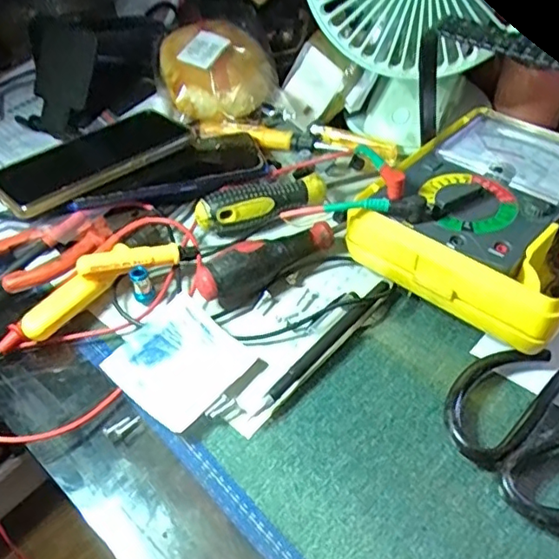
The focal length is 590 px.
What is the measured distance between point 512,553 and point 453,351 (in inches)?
4.89

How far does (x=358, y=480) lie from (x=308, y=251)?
0.539 feet

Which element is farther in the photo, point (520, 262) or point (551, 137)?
point (551, 137)

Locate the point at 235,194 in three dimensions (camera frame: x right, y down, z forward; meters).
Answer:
(-0.034, -0.066, 0.454)

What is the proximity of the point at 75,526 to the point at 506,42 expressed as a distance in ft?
3.260

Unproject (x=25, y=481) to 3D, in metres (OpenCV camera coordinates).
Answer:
(-0.352, 0.280, 0.813)

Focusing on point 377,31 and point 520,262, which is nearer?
point 520,262

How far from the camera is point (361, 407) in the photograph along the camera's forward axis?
1.152ft

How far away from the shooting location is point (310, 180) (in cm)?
45.5

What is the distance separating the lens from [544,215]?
0.365 metres

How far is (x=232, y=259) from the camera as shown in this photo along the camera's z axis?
0.387 metres

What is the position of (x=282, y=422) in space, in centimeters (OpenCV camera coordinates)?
(0.2, 8.4, 34.5)

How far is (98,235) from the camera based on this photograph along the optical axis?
1.432 feet

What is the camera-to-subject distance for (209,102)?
51.3 cm

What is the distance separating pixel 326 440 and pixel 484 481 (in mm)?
87

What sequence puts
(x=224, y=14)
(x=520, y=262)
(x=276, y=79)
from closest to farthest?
1. (x=520, y=262)
2. (x=276, y=79)
3. (x=224, y=14)

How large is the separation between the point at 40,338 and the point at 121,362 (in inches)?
2.46

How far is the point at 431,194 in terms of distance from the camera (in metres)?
0.390

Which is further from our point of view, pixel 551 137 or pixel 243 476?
pixel 551 137

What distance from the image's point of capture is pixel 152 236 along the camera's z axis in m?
0.436

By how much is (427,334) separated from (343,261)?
0.271ft

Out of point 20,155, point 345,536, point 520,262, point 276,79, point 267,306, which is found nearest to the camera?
point 345,536

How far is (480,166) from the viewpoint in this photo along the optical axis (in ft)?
1.344
